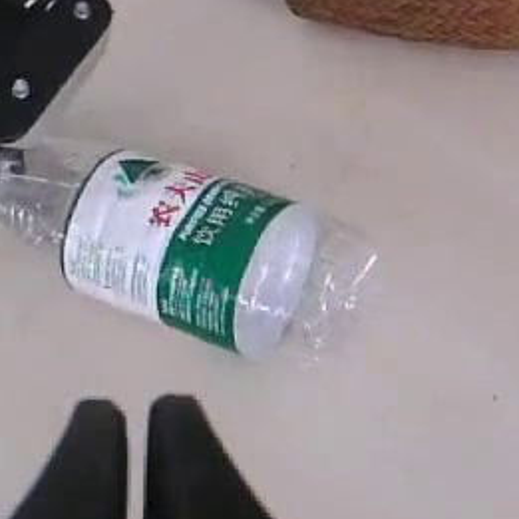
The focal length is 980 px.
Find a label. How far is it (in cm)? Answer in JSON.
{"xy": [164, 237], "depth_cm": 39.0}
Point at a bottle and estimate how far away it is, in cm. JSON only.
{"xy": [225, 261], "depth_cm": 37.5}
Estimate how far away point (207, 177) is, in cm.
41.1
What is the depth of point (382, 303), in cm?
41.4
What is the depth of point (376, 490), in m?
0.374
